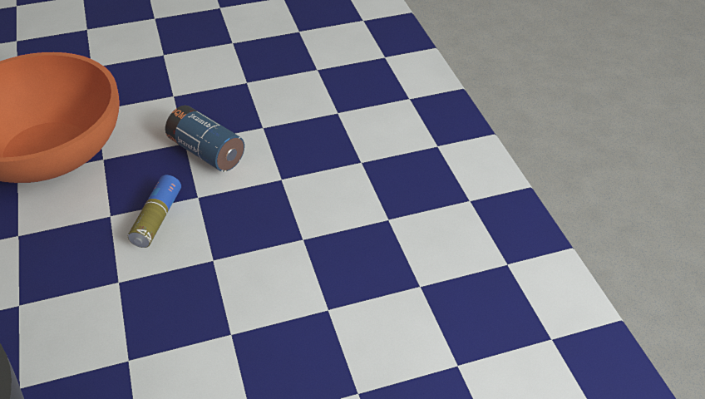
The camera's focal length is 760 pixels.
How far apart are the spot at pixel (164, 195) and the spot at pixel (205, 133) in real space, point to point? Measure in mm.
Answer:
about 51 mm
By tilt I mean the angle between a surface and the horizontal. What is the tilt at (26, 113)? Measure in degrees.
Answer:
about 39 deg
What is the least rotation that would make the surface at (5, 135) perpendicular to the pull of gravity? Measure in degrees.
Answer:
about 34 deg
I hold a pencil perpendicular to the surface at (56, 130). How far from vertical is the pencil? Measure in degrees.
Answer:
about 0 deg
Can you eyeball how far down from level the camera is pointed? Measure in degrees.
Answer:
about 45 deg
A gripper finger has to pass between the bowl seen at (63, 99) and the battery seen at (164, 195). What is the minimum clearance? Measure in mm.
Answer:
about 43 mm
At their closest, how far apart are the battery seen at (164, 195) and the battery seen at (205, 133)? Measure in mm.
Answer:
about 24 mm
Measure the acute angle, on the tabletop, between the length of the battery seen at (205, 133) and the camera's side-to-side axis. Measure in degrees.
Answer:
about 40 deg
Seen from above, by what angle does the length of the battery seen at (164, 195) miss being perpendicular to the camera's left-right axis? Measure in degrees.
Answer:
about 13 deg
